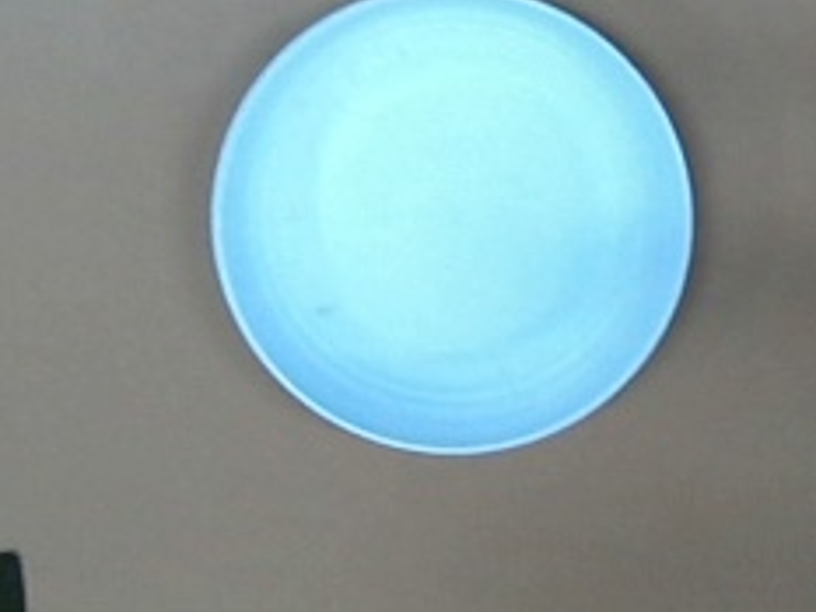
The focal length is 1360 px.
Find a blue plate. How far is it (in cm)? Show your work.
Location: (453, 218)
Edge pixels: (211, 218), (695, 218)
Apparent size = 695 - 211 = 484 px
Actual size ≈ 20.2 cm
Depth = focal length × actual size / apparent size = 1360 × 20.2 / 484 = 56.8 cm
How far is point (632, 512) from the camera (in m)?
0.611
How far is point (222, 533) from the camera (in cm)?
61.2
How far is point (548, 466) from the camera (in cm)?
60.8
